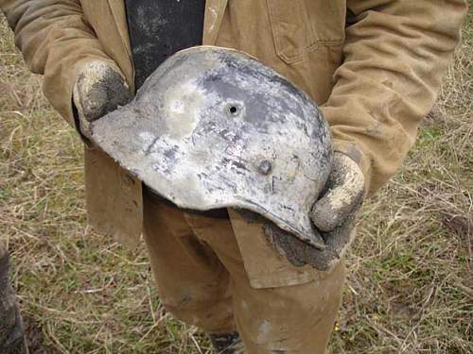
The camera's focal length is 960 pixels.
Looking through the camera, the german steel helmet at (224,139) is about 115.3 centimetres away.
The worn leather glove at (327,219) is at a depth of 111.2 centimetres.
The camera sees point (306,169) at a depth of 116.0 centimetres.
The distance from the camera to point (230,173) comes out to 113.7 centimetres.
